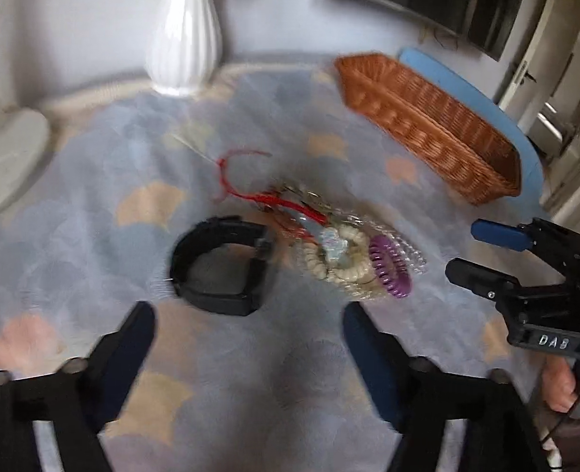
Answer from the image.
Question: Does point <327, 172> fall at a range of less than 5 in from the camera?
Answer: No.

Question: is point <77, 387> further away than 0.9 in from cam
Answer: Yes.

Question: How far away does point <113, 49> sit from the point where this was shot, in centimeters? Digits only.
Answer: 27

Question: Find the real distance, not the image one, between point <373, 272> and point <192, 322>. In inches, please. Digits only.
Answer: 5

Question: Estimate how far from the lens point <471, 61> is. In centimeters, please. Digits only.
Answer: 87

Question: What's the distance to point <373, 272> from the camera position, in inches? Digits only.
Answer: 8

